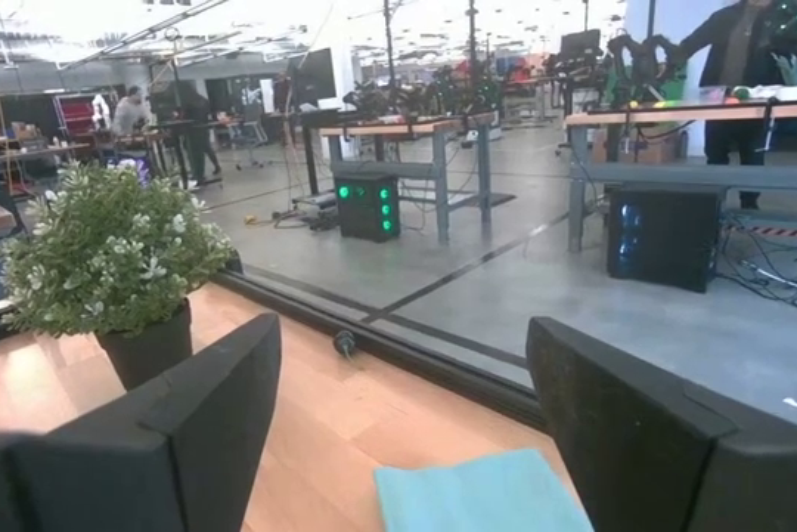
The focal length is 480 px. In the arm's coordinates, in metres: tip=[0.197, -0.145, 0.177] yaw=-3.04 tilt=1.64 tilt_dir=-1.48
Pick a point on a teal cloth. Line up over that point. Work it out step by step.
Teal cloth: at (481, 495)
Spot straight below the gripper: below the image
Offset right in the image ≈ 0.043 m
Offset up in the image ≈ 0.138 m
Image right, in the arm's axes = (cos(yaw), sin(yaw)) = (cos(-3.04), sin(-3.04)) = (-0.995, -0.101)
Image up, in the arm's axes = (-sin(yaw), cos(yaw)) = (0.101, -0.995)
Move = offset right × image right + offset up × image up = 0.043 × (-0.995, -0.101) + 0.138 × (0.101, -0.995) = (-0.029, -0.142) m
Target = tip + move = (0.197, -0.145) + (-0.029, -0.142) = (0.168, -0.287) m
Length of the move = √((-0.029)² + (-0.142)²) = 0.145 m
Already lined up (within 0.02 m)? 0.145 ≥ 0.02, so no
